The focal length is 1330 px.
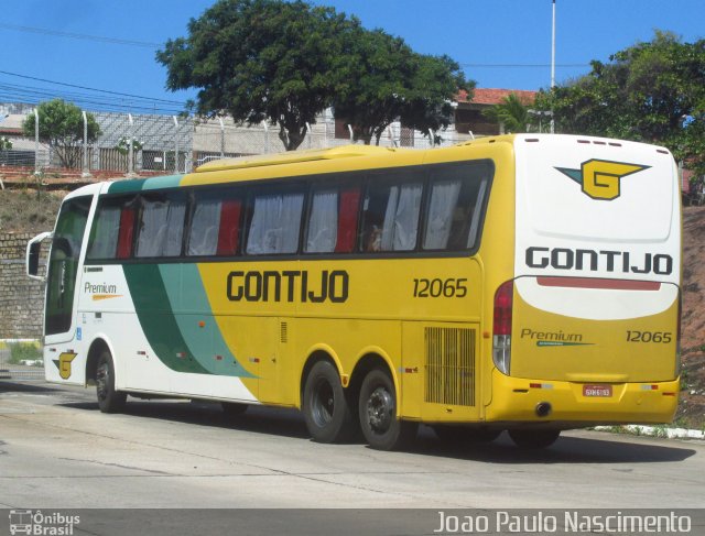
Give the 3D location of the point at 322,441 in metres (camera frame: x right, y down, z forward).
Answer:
(-0.38, 2.16, 16.50)

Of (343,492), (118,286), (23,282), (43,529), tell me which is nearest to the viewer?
(43,529)

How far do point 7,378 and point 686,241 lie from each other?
14084 mm

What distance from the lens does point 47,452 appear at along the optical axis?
14336 millimetres

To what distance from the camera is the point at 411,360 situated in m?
15.0

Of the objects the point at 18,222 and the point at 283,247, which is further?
the point at 18,222

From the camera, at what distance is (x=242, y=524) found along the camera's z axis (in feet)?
31.8

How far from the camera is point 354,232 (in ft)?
52.4

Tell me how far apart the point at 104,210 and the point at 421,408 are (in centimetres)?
835

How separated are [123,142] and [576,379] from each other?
3879 centimetres

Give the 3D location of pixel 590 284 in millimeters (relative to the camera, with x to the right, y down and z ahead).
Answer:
(2565, 178, 14281)

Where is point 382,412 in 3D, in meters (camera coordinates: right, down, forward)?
(0.35, 1.69, 15.55)

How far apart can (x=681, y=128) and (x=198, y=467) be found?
62.1 ft

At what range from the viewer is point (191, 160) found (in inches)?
1981

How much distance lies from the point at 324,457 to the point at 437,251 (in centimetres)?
261

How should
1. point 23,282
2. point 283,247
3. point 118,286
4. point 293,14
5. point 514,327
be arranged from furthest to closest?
point 293,14
point 23,282
point 118,286
point 283,247
point 514,327

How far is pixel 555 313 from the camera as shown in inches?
554

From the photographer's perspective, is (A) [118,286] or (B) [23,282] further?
(B) [23,282]

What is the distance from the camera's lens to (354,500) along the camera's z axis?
437 inches

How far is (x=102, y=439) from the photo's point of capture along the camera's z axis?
1620 cm

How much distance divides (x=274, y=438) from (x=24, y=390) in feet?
33.8

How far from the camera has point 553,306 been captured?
46.1 feet

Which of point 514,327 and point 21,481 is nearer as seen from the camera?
point 21,481
